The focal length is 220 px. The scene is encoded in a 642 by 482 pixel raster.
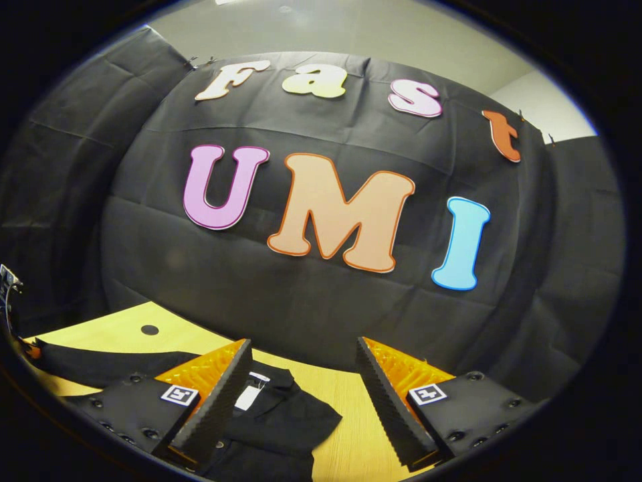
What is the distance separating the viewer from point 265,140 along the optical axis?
605mm

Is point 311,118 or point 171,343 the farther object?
point 311,118

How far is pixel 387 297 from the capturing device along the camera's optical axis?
1.889 ft

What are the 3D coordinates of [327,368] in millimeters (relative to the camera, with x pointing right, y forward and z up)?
(29, 586, -451)

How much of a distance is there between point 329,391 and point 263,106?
3.258 ft

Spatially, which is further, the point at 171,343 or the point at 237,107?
the point at 237,107

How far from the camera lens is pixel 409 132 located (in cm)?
57.7

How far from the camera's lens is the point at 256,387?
0.361 meters

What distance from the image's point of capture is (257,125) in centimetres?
60.6

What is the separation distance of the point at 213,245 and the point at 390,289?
0.537 meters

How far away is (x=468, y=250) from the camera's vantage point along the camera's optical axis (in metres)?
0.553

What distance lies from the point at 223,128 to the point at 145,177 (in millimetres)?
370

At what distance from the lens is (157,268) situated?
2.012 feet

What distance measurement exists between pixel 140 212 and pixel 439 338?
1157 millimetres

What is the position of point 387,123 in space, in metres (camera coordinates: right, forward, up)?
(0.217, 0.588, 0.426)

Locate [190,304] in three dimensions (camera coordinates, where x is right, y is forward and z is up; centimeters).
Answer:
(-43.3, 61.4, -23.4)

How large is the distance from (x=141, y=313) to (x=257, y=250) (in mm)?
478

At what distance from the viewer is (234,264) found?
608mm

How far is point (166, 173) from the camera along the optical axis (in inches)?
23.95

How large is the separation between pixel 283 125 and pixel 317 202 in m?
0.317
